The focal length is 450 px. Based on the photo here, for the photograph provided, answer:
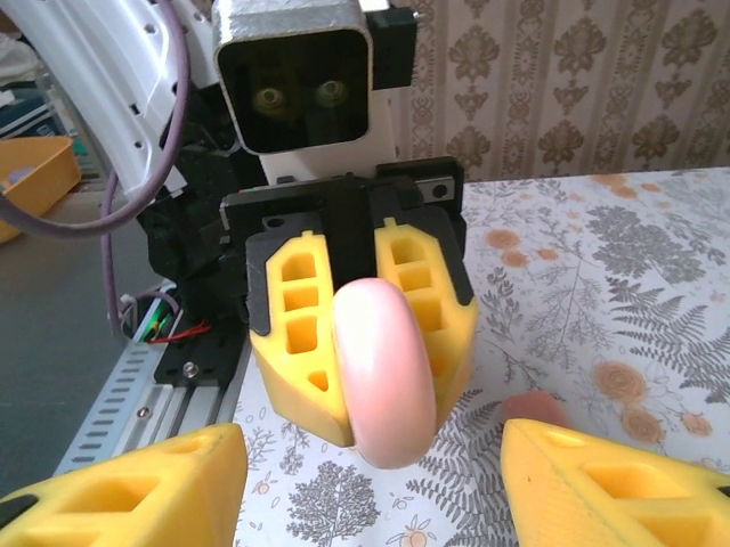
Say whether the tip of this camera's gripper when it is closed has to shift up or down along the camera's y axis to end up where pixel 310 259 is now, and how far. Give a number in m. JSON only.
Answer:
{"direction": "up", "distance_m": 0.040}

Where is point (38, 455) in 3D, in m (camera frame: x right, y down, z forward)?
(-0.266, 0.147, 0.355)

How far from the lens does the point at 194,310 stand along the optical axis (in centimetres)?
43.3

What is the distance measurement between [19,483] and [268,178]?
34.1 cm

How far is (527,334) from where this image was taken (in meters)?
0.413

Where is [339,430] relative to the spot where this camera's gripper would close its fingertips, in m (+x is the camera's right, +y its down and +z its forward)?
(-0.009, 0.006, 0.023)

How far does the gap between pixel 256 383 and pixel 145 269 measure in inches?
9.89

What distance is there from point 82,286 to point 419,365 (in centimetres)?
54.7

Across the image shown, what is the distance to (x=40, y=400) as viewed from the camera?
0.398m

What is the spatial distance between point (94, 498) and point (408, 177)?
0.437 ft

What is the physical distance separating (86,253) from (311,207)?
542 mm

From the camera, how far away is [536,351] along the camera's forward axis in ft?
1.300

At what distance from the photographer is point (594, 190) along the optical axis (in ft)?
1.974

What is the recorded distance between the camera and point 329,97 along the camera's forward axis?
130 millimetres

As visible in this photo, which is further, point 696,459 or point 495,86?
point 495,86

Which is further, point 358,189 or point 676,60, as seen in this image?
point 676,60

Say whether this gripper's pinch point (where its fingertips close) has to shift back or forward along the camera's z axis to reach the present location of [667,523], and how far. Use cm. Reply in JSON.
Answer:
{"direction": "back", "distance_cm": 3.5}

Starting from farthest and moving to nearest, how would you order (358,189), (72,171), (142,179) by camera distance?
1. (72,171)
2. (142,179)
3. (358,189)

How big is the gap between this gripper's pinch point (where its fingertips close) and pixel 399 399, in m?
0.012

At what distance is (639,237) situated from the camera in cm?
51.2

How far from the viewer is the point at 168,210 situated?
0.359 meters

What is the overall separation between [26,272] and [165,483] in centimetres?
63.4

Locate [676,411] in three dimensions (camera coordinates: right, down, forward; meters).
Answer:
(0.238, 0.107, 0.340)

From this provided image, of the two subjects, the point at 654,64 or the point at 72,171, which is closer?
the point at 654,64

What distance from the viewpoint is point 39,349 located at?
1.474ft

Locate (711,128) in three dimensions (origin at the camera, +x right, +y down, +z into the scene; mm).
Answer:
(517, -219, 664)

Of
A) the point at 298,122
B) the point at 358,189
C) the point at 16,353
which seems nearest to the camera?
the point at 298,122
